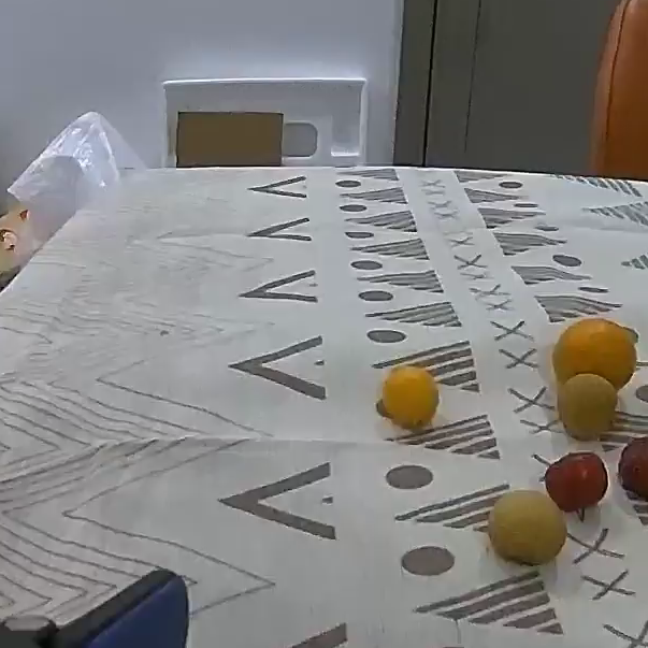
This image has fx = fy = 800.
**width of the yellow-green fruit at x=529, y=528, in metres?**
Roughly 0.028 m.

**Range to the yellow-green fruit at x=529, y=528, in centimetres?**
Estimated at 27.8 cm.

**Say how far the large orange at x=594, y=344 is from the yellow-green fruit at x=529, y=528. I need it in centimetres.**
About 11.4 cm, straight-line.

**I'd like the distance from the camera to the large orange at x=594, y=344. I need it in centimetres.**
Roughly 35.9 cm.

